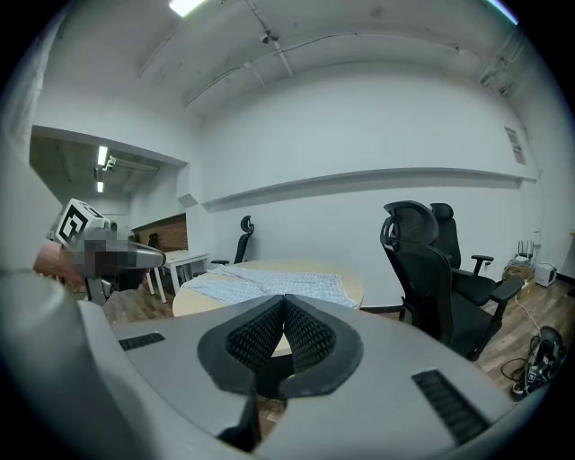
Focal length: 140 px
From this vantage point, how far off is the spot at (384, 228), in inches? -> 20.9 in
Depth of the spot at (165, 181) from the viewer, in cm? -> 242.7 cm
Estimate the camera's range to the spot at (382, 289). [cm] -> 116.4 cm
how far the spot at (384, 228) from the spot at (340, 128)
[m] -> 1.194 m
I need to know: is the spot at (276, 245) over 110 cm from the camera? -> yes
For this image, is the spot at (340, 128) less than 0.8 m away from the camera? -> no
